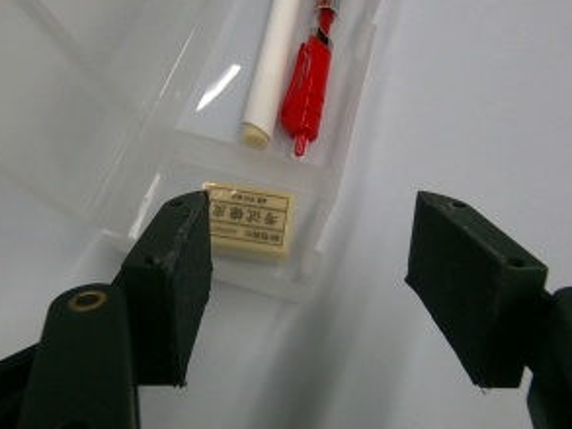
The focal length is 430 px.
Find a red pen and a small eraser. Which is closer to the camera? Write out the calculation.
Red pen: pixel (311, 69), depth ≈ 17.8 cm
Small eraser: pixel (250, 225), depth ≈ 14.5 cm
Compare the depths: 14.5 < 17.8
Closer to the camera: small eraser
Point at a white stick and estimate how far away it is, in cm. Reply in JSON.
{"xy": [276, 49], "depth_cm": 18.1}
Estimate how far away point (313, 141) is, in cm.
17.0
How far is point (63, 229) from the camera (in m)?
0.155
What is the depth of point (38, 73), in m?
0.118
